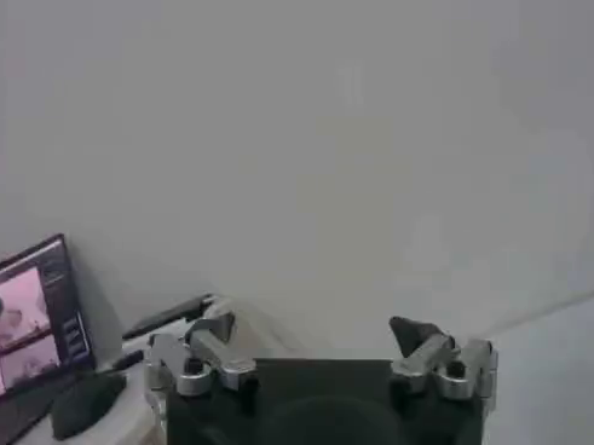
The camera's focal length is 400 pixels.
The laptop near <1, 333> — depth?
74.5 centimeters

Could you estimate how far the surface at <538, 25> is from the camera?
54.1 centimeters

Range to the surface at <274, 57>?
61.6 centimeters

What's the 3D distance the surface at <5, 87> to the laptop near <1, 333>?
45.5 centimeters

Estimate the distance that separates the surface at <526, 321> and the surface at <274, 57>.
56.9 centimeters

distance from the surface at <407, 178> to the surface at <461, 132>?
10.1 centimeters

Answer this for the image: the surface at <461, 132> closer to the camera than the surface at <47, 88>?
yes

